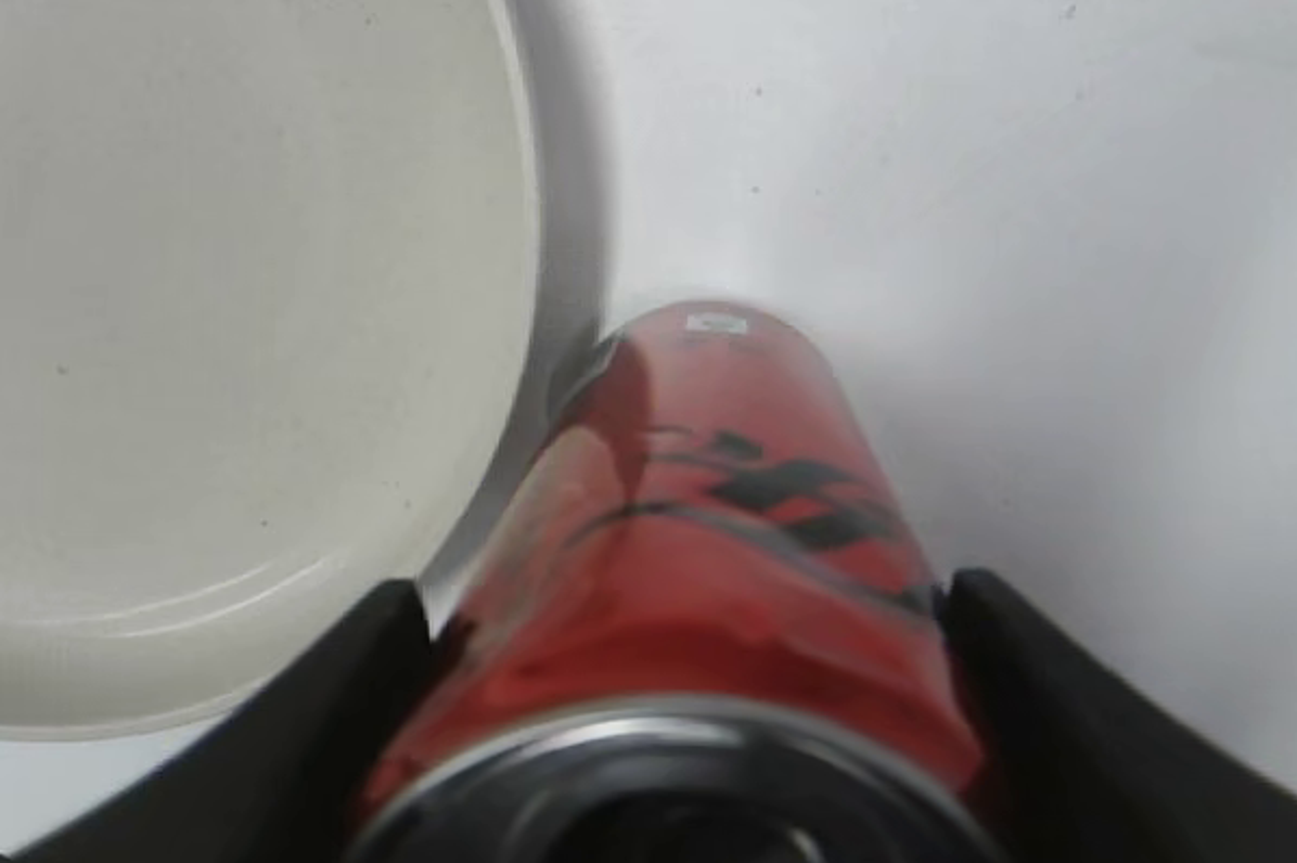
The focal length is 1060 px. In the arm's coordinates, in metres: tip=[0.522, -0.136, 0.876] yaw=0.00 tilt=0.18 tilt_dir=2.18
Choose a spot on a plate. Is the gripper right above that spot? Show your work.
Plate: pixel (239, 289)
Going straight down, the gripper lands at: (688, 665)
Error right in the picture: about -0.093 m
Error up in the picture: about 0.029 m
Picture right, in the arm's axes = (cos(yaw), sin(yaw)) = (cos(0.00), sin(0.00)) = (1.000, 0.000)
Picture up, in the arm's axes = (-sin(yaw), cos(yaw)) = (0.000, 1.000)
Move = error right * picture right + error up * picture up = -0.093 * (1.000, 0.000) + 0.029 * (0.000, 1.000) = (-0.093, 0.029) m
Target = tip + move = (0.522, -0.136) + (-0.093, 0.029) = (0.429, -0.107) m
Length of the move = sqrt((-0.093)^2 + 0.029^2) = 0.097 m
Lined up (within 0.02 m)? 0.097 >= 0.02, so no
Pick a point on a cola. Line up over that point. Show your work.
Cola: pixel (716, 556)
Going straight down, the gripper lands at: (688, 665)
Error right in the picture: about 0.004 m
Error up in the picture: about 0.024 m
Picture right, in the arm's axes = (cos(yaw), sin(yaw)) = (cos(0.00), sin(0.00)) = (1.000, 0.000)
Picture up, in the arm's axes = (-sin(yaw), cos(yaw)) = (0.000, 1.000)
Move = error right * picture right + error up * picture up = 0.004 * (1.000, 0.000) + 0.024 * (0.000, 1.000) = (0.004, 0.024) m
Target = tip + move = (0.522, -0.136) + (0.004, 0.024) = (0.526, -0.112) m
Length of the move = sqrt(0.004^2 + 0.024^2) = 0.024 m
Already lined up (within 0.02 m)? 0.024 >= 0.02, so no
